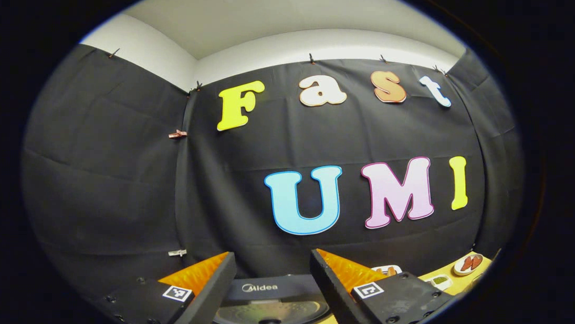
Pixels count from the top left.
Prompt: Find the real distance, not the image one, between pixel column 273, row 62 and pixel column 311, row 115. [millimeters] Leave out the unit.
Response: 595

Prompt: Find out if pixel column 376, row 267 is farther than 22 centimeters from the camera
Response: yes

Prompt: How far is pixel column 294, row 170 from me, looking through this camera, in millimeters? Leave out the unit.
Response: 697

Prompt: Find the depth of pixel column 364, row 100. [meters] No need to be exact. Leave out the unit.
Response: 0.71

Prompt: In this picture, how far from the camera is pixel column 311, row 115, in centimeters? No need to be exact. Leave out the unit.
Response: 76

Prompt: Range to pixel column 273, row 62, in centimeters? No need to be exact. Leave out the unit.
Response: 96

